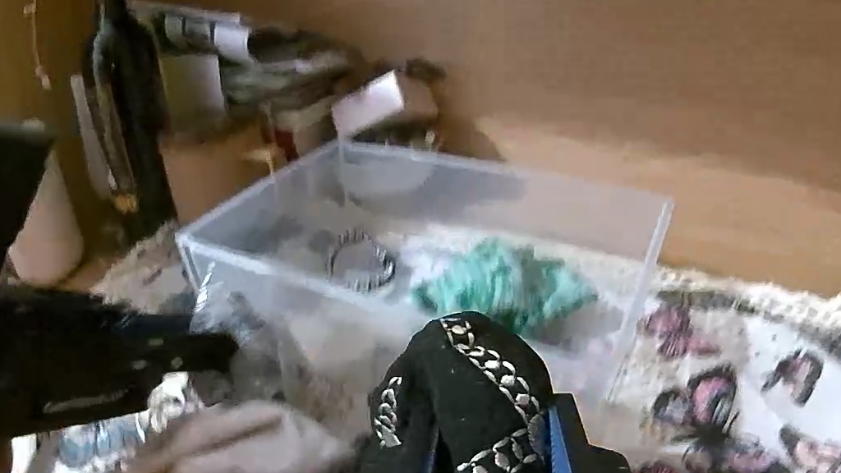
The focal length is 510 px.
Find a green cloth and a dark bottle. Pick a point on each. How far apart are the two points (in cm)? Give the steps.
Green cloth: pixel (520, 289), depth ≈ 27.9 cm
Dark bottle: pixel (123, 82), depth ≈ 30.3 cm
Offset in the image plane ≈ 35.1 cm
Depth offset = 30.3 - 27.9 = 2.4 cm
Straight-line distance = √(offset in the image plane² + depth offset²) = √(35.1² + 2.4²) = 35.2 cm
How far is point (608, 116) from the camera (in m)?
0.413
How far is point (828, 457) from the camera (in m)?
0.208
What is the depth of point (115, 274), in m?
0.343
